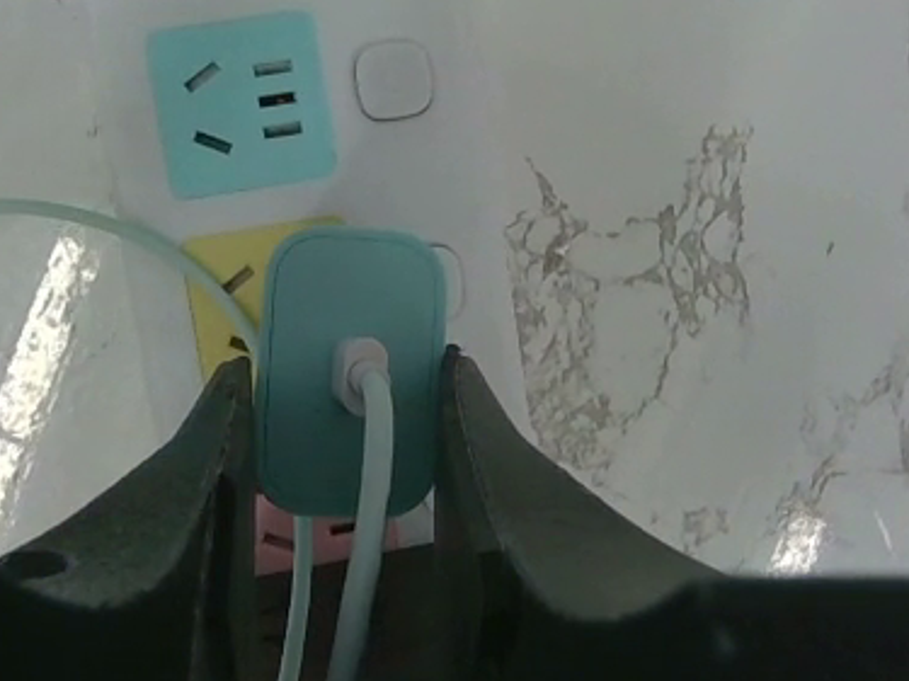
Q1. Loading items starting from the right side of the image, is the free teal socket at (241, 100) loaded after or before the white power strip?
A1. after

Q2. If a robot mixed up left and right and fetched what it thought was the left one of the white power strip and the free teal socket in this image, which would it bring, the white power strip or the free teal socket?
A2. the white power strip

Q3. If I tell someone to run a cable straight from the camera to one object, which needs less cable, the white power strip or the teal plug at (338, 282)?
A3. the teal plug

Q4. Sweeping upward from the bottom border of the picture, would the teal plug be reached before the white power strip?
A4. yes

